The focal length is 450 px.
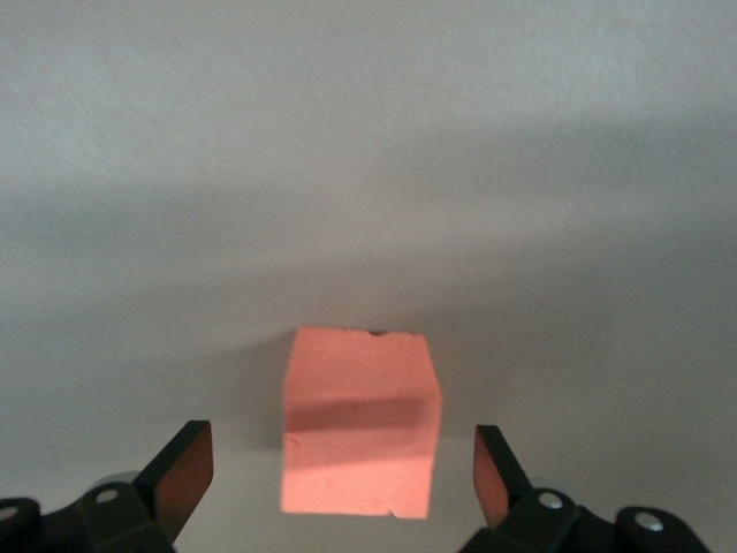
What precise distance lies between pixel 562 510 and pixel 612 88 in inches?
6.61

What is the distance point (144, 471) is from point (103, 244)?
0.13m

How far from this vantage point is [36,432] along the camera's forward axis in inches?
9.30

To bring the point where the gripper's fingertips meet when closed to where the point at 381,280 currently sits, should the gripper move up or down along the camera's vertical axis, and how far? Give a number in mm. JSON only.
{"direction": "up", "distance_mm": 63}

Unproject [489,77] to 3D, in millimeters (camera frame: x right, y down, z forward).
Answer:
(49, -85, 185)

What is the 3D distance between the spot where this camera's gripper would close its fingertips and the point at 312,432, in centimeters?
1.4

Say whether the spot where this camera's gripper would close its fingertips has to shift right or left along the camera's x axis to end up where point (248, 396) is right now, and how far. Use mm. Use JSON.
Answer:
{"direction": "left", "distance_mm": 54}

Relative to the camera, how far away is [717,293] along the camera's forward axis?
8.43 inches

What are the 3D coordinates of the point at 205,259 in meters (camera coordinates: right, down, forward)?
(-0.078, -0.010, 0.208)

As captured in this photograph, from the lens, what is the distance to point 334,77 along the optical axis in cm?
18.4

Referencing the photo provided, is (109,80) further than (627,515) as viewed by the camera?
Yes

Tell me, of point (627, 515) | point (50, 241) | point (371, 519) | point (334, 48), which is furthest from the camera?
point (371, 519)

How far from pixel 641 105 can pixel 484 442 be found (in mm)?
156

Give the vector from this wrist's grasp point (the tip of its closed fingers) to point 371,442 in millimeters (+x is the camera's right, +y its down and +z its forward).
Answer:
(10, 0, 6)

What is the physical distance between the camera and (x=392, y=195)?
199 millimetres

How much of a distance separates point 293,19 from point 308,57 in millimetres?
15

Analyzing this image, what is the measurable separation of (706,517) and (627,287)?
158 mm

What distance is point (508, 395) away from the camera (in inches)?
9.12

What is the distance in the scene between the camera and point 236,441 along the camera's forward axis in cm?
23.9

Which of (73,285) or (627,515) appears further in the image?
(73,285)

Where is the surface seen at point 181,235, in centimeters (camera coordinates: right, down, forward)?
(-8.8, -2.1, 20.4)

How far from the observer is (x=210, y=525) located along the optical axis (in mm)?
257

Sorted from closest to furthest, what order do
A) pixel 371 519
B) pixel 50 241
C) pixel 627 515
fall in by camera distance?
pixel 627 515, pixel 50 241, pixel 371 519

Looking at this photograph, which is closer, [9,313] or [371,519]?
[9,313]

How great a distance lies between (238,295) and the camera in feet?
0.70

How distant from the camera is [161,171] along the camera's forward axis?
195 millimetres

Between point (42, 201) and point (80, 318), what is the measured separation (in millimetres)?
57
